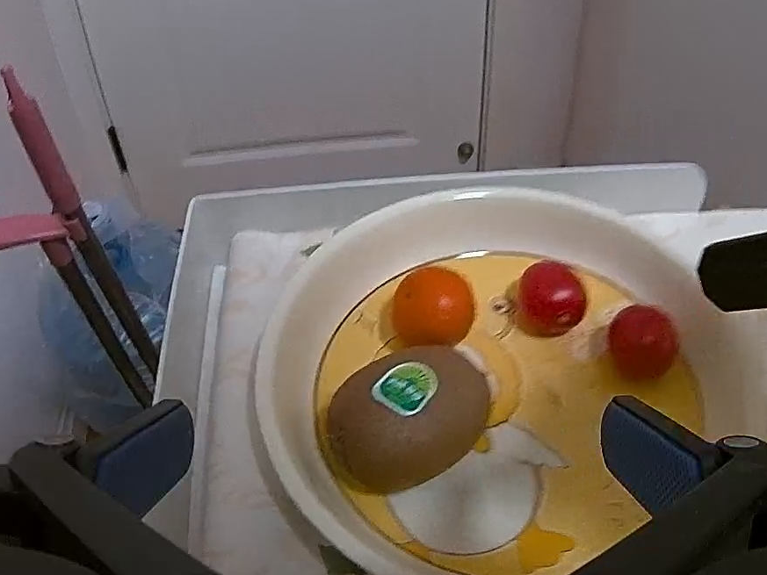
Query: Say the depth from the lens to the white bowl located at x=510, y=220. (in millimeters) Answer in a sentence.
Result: From the lens, the white bowl located at x=510, y=220 is about 313 millimeters away.
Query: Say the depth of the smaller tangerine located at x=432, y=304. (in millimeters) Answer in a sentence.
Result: From the lens, the smaller tangerine located at x=432, y=304 is about 262 millimeters away.
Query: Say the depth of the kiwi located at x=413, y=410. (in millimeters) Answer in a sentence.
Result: From the lens, the kiwi located at x=413, y=410 is about 217 millimeters away.
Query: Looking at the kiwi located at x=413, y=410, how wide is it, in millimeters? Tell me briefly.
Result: Measured across, the kiwi located at x=413, y=410 comes to 64 millimeters.
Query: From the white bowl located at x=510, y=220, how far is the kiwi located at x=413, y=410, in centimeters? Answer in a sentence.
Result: Measured in 3D, the distance from the white bowl located at x=510, y=220 to the kiwi located at x=413, y=410 is 12.8 centimeters.
